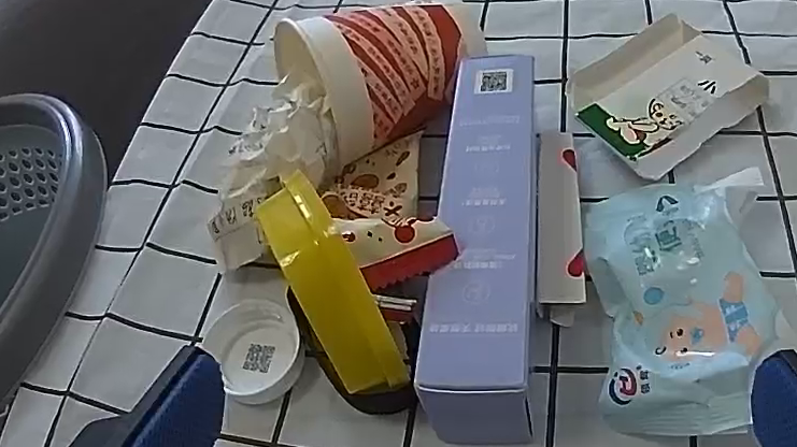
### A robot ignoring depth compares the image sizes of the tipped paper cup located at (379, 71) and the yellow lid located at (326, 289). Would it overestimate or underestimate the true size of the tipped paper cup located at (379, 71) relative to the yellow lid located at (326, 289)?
underestimate

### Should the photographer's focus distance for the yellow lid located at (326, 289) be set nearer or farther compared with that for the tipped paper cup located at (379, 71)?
nearer

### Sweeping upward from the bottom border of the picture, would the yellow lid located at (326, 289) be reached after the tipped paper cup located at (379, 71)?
no

